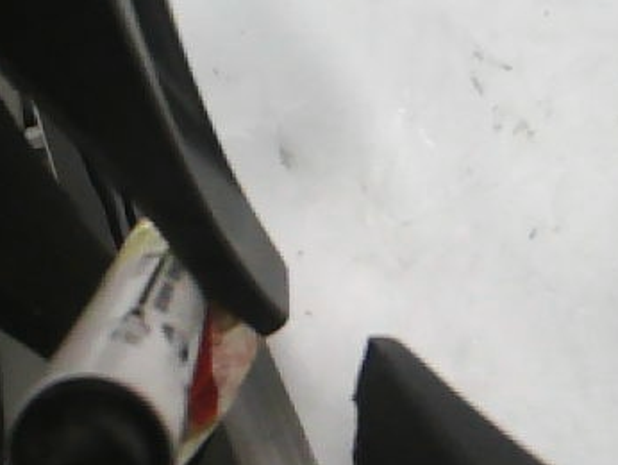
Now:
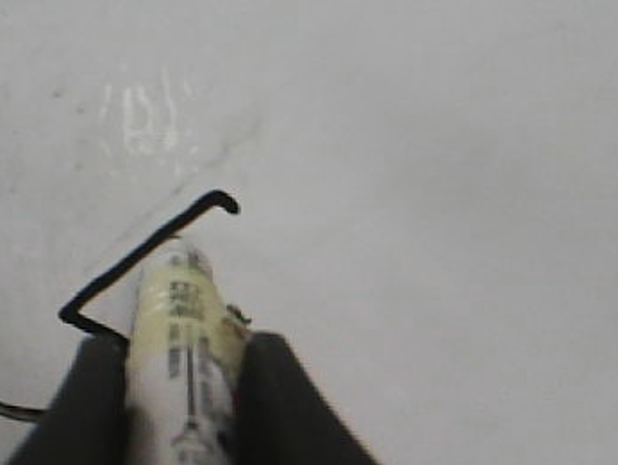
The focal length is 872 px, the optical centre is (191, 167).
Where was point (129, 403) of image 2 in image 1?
on the gripper
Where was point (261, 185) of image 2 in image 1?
out of view
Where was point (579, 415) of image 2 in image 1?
out of view
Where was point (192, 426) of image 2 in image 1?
moved
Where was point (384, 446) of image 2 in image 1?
out of view
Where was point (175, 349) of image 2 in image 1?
moved
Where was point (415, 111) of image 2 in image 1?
out of view
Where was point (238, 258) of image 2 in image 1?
out of view
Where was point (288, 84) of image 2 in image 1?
out of view
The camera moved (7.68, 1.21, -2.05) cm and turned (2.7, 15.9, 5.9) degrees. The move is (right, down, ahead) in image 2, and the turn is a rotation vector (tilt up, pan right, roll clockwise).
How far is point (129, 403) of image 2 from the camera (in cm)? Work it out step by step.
Same point in image 1: it moves with the camera, so can't triangulate
Estimated depth ~ 9.8 cm
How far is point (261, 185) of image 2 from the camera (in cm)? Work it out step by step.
Same point in image 1: out of view, so can't triangulate
Estimated depth ~ 21.4 cm
